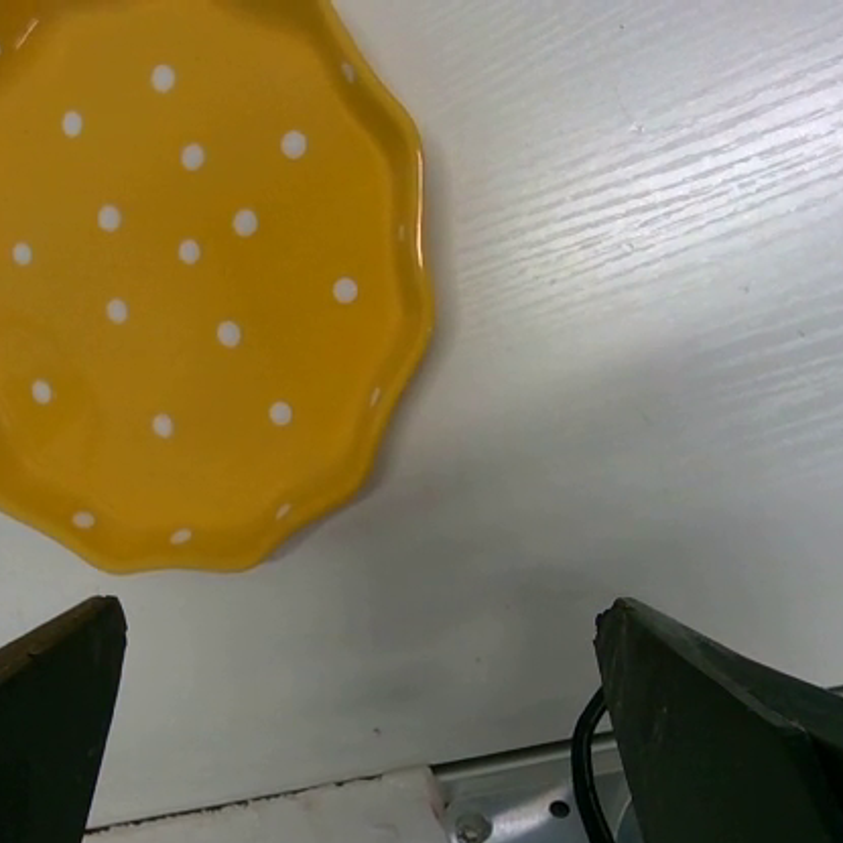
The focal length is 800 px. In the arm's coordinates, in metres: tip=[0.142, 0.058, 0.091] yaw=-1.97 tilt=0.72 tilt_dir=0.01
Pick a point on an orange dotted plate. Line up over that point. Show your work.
Orange dotted plate: at (151, 212)
Spot straight below the gripper: (473, 498)
Error right in the image ≈ -0.103 m
Error up in the image ≈ 0.088 m
Image right, in the arm's axes = (cos(yaw), sin(yaw)) = (cos(-1.97), sin(-1.97)) = (-0.389, -0.921)
Image up, in the arm's axes = (-sin(yaw), cos(yaw)) = (0.921, -0.389)
Move = error right × image right + error up × image up = -0.103 × (-0.389, -0.921) + 0.088 × (0.921, -0.389) = (0.121, 0.061) m
Goal = tip + move = (0.142, 0.058) + (0.121, 0.061) = (0.263, 0.119) m
Distance to move = √(0.121² + 0.061²) = 0.136 m
Lined up to begin with (within 0.02 m)? 0.136 ≥ 0.02, so no
